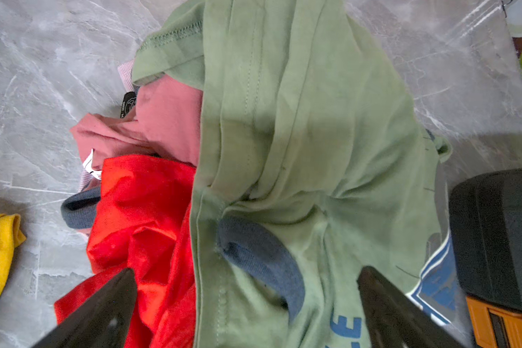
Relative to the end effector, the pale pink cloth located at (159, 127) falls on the left.
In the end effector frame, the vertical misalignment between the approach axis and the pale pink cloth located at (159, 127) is 1.7 centimetres up.
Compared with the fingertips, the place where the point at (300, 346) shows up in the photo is lower.
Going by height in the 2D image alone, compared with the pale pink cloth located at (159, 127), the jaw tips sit lower.
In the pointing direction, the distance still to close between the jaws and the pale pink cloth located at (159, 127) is 10.9 centimetres.
